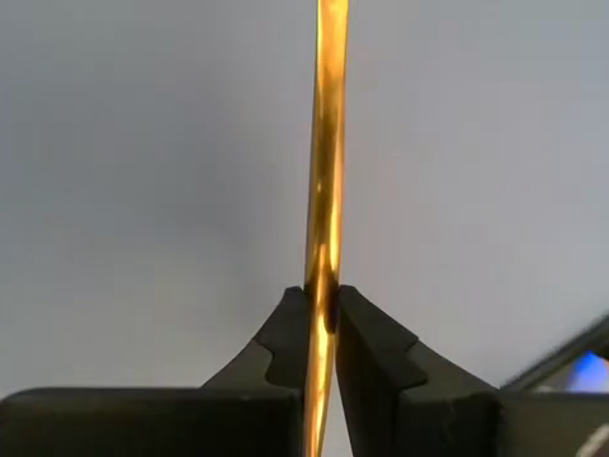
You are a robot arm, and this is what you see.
Please estimate how far the spot at column 300, row 197 lies from the spot at column 230, row 20. Give it in millimeters.
53 mm.

Please estimate how far the spot at column 570, row 147 lies from the spot at column 123, row 357. Give it in millimeters.
205 mm.

Please estimate how far the spot at column 335, row 34 lies from the spot at column 196, row 112. Give it in millimeters.
41 mm.

What's the camera depth reading for the spot at column 61, row 246 in millimeters?
97 mm.

Depth reading at the spot at column 570, row 147 in millimeters?
195 mm.

Please report the distance between the lens and the spot at column 300, row 197. Give it in millimeters.
128 mm.

In this picture, how far from the camera is the spot at column 123, row 357 in millimeters?
115 mm.

nearer the camera? the spot at column 196, row 112 or the spot at column 335, row 34
The spot at column 335, row 34.

